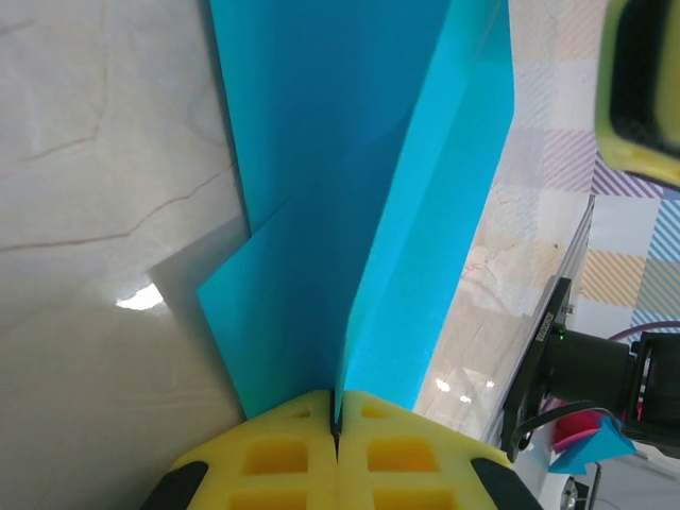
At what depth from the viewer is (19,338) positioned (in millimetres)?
45

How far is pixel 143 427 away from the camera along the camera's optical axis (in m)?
0.060

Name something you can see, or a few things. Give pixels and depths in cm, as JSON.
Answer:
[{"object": "table", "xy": [85, 159], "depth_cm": 4.7}]

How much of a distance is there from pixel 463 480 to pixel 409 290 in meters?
0.066

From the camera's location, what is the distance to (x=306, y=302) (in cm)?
7.8

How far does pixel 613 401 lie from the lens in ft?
1.062

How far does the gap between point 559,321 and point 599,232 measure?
28.1cm

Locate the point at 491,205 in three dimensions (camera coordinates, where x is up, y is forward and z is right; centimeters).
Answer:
(2.2, 18.1, 6.8)

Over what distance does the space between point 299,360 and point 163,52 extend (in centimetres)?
5.6

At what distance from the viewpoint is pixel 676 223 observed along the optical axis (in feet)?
1.772

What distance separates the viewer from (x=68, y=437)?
52 millimetres

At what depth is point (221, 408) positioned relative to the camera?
72 millimetres

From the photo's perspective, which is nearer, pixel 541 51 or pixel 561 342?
pixel 541 51

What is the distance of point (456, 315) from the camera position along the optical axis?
0.170 meters

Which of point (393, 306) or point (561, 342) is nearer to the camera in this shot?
point (393, 306)

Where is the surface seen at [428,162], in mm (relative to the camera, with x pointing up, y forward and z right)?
(26, 115, 26)

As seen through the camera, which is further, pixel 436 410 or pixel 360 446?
pixel 436 410
